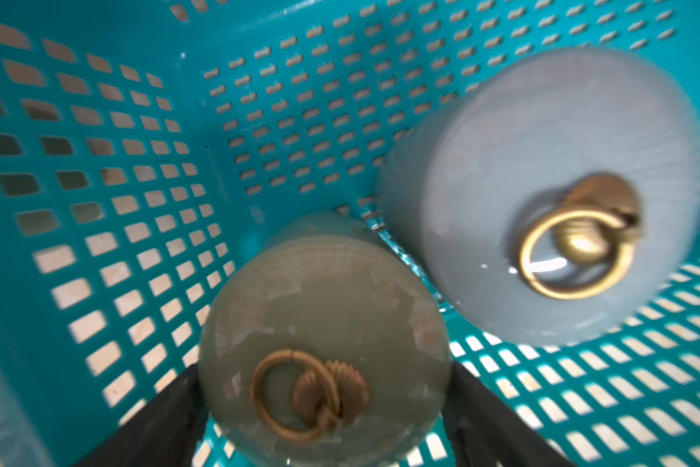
Suppose the robot spins its wrist half a turn around the camera's viewing axis. Would the green tea canister at pixel <322, 320> then appear left or right of the blurred pale grey canister at pixel <536, 156>?
Answer: Right
If the green tea canister at pixel <322, 320> started tipping sideways toward the blurred pale grey canister at pixel <536, 156>, which side of the green tea canister at pixel <322, 320>, right or left as the camera sees it, would need a brace?
Answer: Right
Where should a highlight box go to cover the basket at pixel <112, 127>, right or left?
Answer: Left
